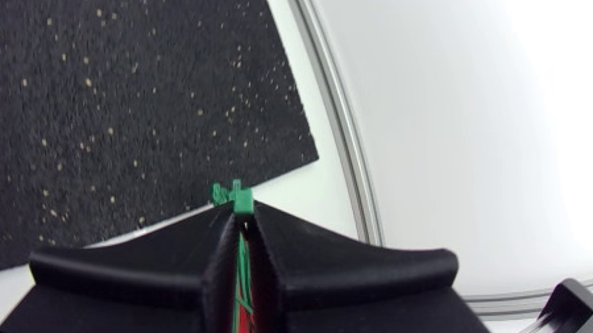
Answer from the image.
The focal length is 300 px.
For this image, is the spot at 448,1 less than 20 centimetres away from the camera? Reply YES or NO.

NO

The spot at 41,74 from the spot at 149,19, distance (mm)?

155

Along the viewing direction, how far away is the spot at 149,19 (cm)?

30

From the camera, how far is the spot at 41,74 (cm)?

21

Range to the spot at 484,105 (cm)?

42

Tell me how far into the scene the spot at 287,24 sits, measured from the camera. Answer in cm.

52

